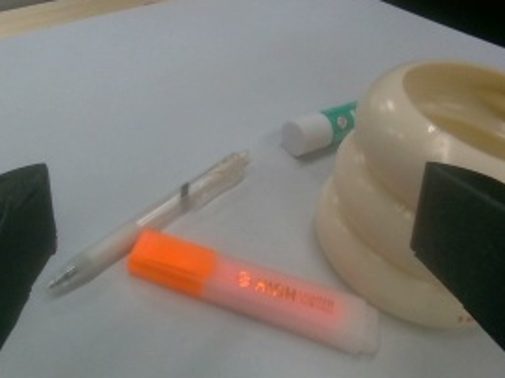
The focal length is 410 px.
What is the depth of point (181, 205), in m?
0.23
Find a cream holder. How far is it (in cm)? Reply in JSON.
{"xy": [453, 112], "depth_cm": 21.2}
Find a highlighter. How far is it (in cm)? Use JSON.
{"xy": [321, 313], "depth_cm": 18.4}
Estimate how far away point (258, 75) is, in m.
0.36
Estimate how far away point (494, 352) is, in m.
0.19
